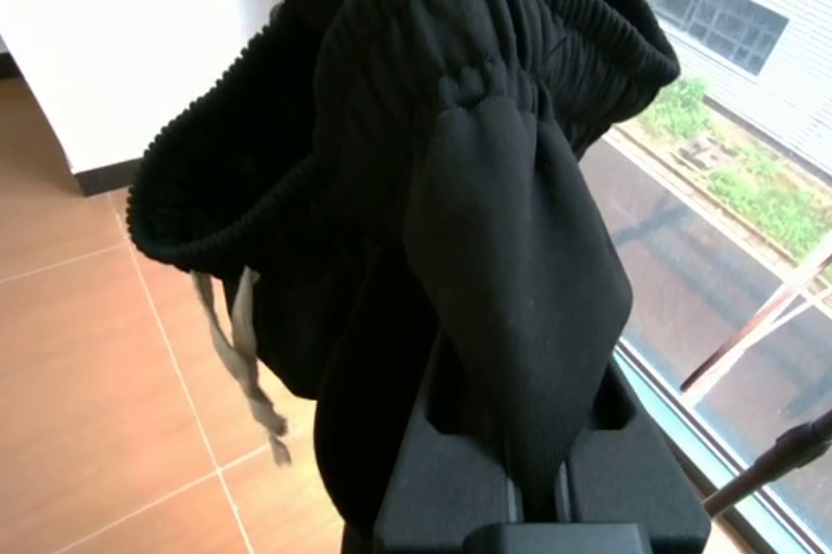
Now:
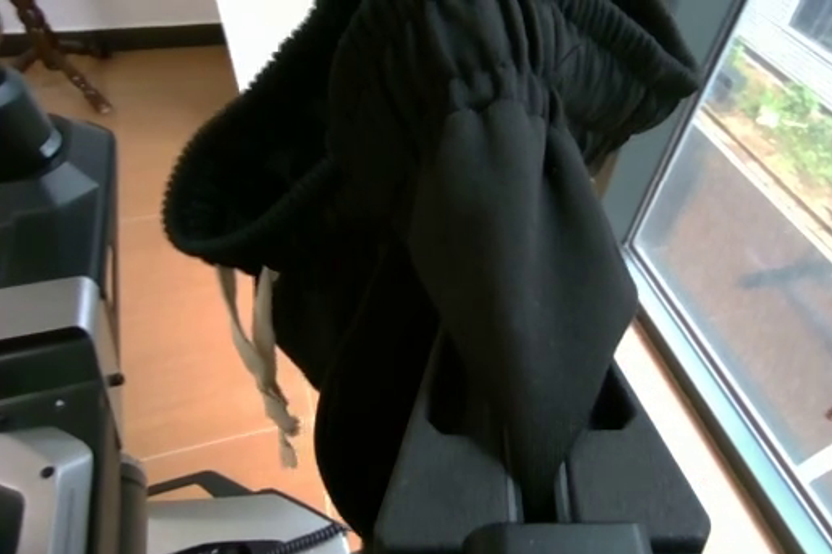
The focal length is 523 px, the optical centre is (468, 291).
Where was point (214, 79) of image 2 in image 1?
[19, 118]
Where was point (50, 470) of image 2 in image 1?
out of view
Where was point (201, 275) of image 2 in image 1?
[54, 338]
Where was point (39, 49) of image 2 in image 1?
out of view
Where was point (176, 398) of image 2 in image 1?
[57, 481]
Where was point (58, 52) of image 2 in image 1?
out of view
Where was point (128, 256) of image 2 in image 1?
out of view
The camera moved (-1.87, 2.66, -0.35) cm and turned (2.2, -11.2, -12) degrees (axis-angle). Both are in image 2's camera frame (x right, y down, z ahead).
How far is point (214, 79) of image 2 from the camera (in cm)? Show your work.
Same point in image 1: (19, 118)
Lens distortion: too large to triangulate
Depth by eye ≈ 209.5 cm
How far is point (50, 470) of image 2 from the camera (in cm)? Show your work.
Same point in image 1: out of view, so can't triangulate
Depth by eye ≈ 31.9 cm
